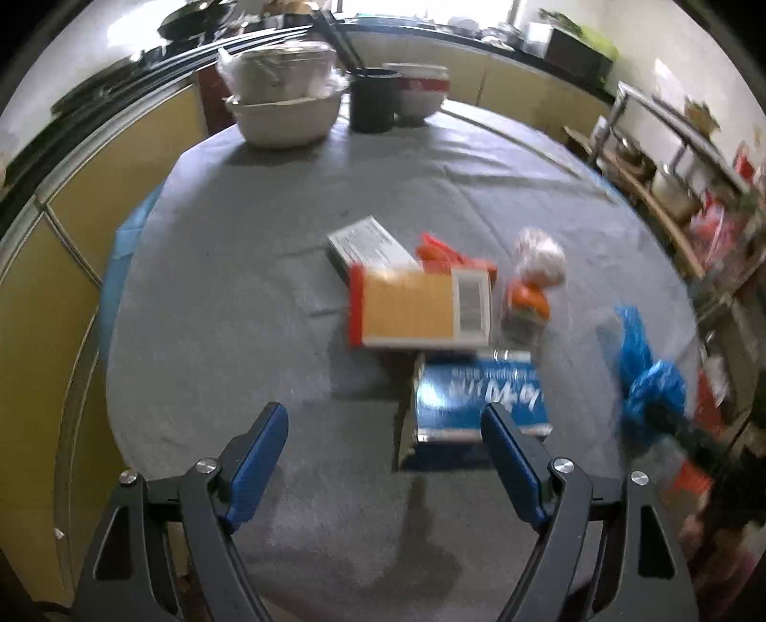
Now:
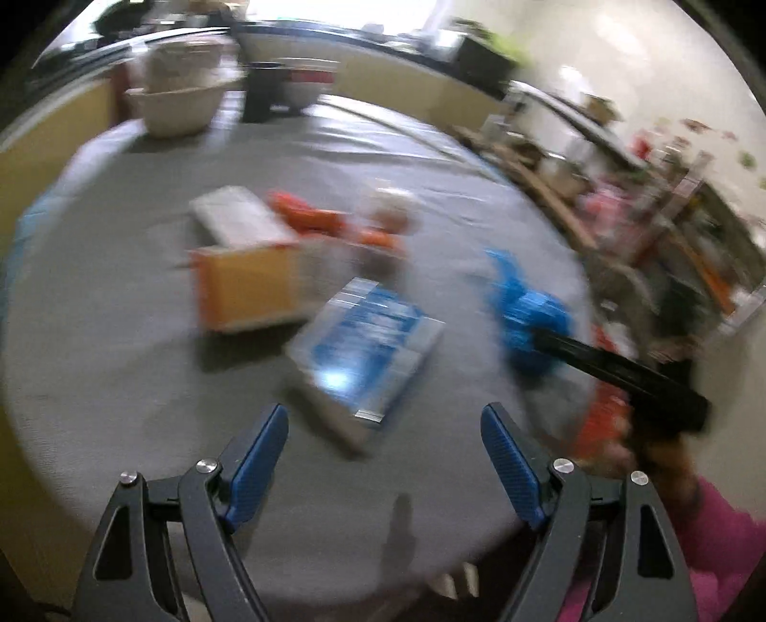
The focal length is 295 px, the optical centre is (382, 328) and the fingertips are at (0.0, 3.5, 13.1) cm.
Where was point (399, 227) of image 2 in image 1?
[551, 287]
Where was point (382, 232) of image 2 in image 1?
[535, 292]
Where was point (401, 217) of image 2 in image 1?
[555, 278]
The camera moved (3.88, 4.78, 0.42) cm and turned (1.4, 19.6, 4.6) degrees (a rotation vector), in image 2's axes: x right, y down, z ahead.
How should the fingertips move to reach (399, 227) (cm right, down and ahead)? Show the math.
In image 1: (551, 287)
Lens distortion: large, but it has little effect on this depth
With the camera's turn undone = (551, 287) rotated by (-1.4, -19.6, -4.6) degrees = (432, 291)
Disparity in y = 291 − 227 = 64 px
Pixels from centre = 291 − 328 = -37 px
Depth = (focal length × move down − pixels from centre × move ahead) / disparity = (295 × 4.78 − (-37) × 0.42) / 64 = (1410.1 − (-15.54)) / 64 = 1425.64 / 64 = 22.3 cm
Right of the camera ≈ 1.3 cm
Down from the camera ≈ -8.0 cm
From the fingertips = (right, down, depth) − fingertips = (1.3, -8.0, 22.3) − (0.0, 3.5, 13.1) = (1.3, -11.5, 9.2) cm
Between the fingers? no
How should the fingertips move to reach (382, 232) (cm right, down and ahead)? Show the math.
In image 1: (535, 292)
Lens distortion: large, but it has little effect on this depth
With the camera's turn undone = (535, 292) rotated by (-1.4, -19.6, -4.6) degrees = (420, 296)
Disparity in y = 296 − 232 = 64 px
Pixels from centre = 296 − 328 = -32 px
Depth = (focal length × move down − pixels from centre × move ahead) / disparity = (295 × 4.78 − (-32) × 0.42) / 64 = (1410.1 − (-13.44)) / 64 = 1423.54 / 64 = 22.2 cm
Right of the camera ≈ 0.0 cm
Down from the camera ≈ -7.5 cm
From the fingertips = (right, down, depth) − fingertips = (0.0, -7.5, 22.2) − (0.0, 3.5, 13.1) = (0.0, -11.0, 9.1) cm
Between the fingers? no
